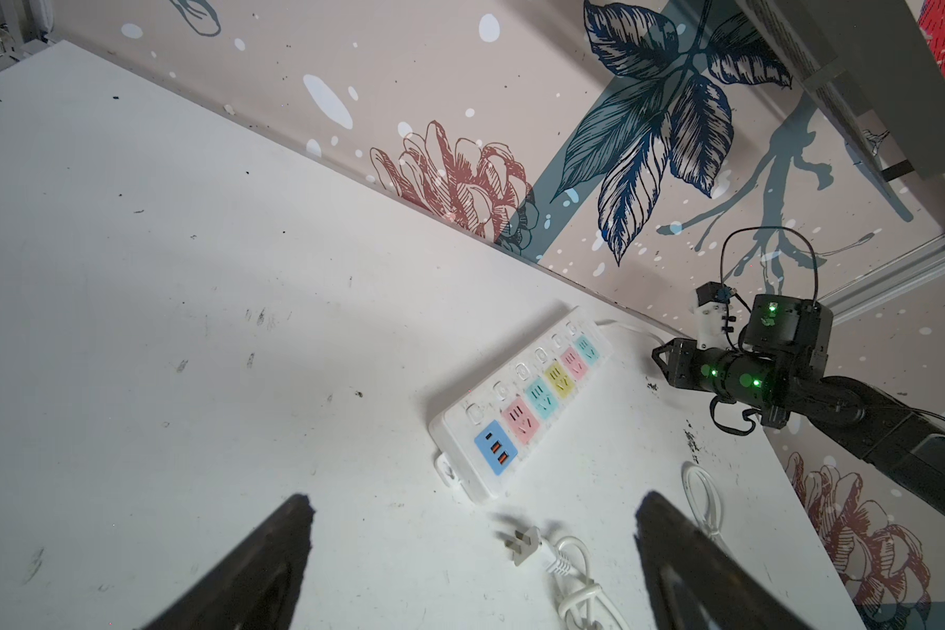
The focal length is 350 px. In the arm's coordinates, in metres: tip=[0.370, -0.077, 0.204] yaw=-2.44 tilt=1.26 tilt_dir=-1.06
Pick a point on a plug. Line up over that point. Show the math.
Plug: at (518, 545)
Going straight down, the gripper lands at: (303, 594)
Error right in the image ≈ 0.156 m
Error up in the image ≈ 0.036 m
Image right, in the arm's axes = (cos(yaw), sin(yaw)) = (cos(-2.44), sin(-2.44)) = (-0.764, -0.645)
Image up, in the arm's axes = (-sin(yaw), cos(yaw)) = (0.645, -0.764)
Move = error right × image right + error up × image up = 0.156 × (-0.764, -0.645) + 0.036 × (0.645, -0.764) = (-0.096, -0.128) m
Goal = tip + move = (0.370, -0.077) + (-0.096, -0.128) = (0.274, -0.205) m
Distance to move = √((-0.096)² + (-0.128)²) = 0.160 m
Lined up already (within 0.02 m)? 0.160 ≥ 0.02, so no
